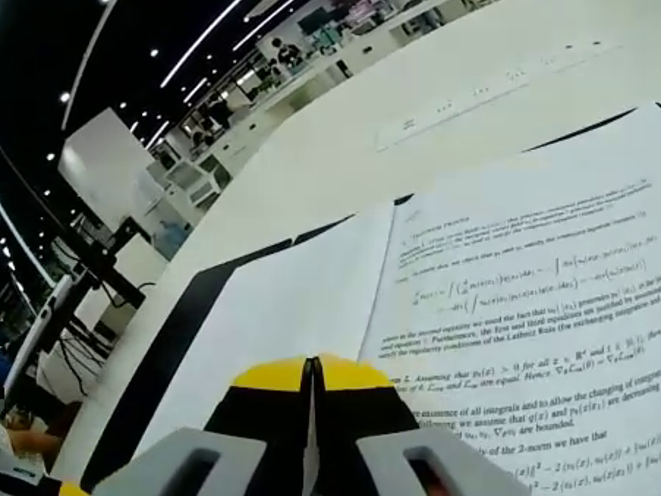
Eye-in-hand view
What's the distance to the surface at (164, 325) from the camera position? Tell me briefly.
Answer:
The surface at (164, 325) is at a depth of 32.4 centimetres.
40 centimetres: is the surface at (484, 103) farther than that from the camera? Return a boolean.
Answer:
false
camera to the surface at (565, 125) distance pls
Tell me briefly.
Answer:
The surface at (565, 125) sits 14.7 centimetres from the camera.
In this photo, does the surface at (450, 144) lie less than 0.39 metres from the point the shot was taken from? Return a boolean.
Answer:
true
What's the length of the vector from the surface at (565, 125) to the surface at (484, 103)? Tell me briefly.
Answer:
The Euclidean distance from the surface at (565, 125) to the surface at (484, 103) measures 10.0 centimetres.
